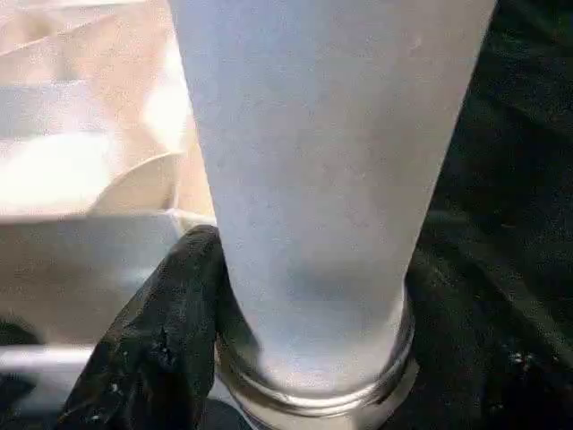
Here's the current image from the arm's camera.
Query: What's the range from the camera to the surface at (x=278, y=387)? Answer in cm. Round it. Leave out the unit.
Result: 8
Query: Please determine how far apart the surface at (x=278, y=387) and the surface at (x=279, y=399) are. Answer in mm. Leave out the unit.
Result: 3
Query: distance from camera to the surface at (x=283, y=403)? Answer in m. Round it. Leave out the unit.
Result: 0.08
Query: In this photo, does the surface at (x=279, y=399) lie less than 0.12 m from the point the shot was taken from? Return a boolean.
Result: true
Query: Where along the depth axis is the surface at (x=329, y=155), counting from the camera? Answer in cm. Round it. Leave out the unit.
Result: 5
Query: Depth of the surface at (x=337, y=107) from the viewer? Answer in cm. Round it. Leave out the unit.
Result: 4
